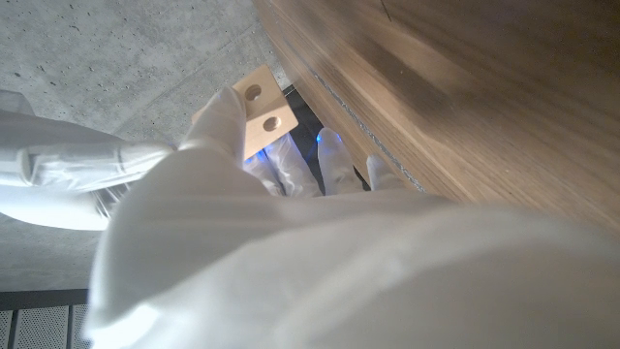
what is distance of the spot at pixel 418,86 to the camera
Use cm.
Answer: Roughly 17.9 centimetres.
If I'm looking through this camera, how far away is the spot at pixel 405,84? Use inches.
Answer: Roughly 7.6 inches.
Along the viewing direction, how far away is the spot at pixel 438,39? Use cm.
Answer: Roughly 13.7 centimetres.
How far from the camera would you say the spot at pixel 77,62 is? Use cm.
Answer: Roughly 55.7 centimetres.
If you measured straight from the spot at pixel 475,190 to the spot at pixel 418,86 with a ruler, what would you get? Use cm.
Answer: Roughly 9.6 centimetres.
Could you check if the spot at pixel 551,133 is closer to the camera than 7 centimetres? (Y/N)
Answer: N.
